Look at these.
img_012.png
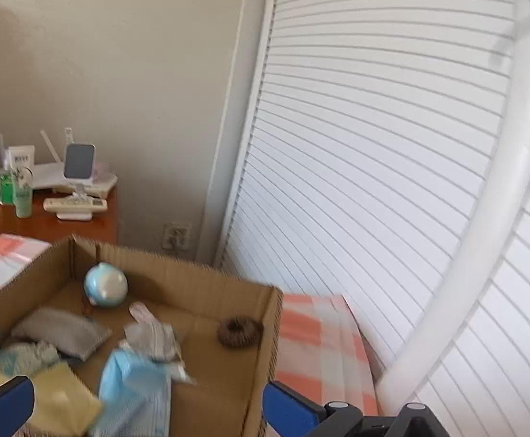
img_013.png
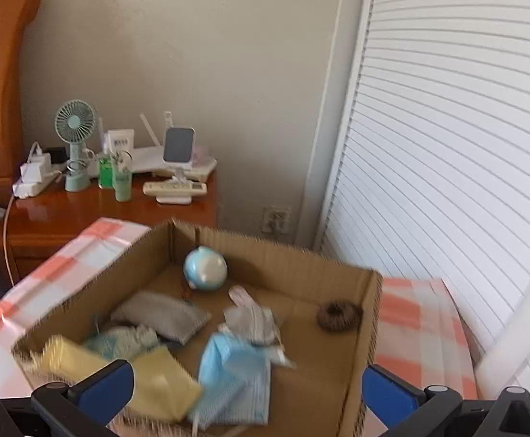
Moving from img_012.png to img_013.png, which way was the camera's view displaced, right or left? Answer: left
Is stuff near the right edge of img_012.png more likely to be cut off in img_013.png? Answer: yes
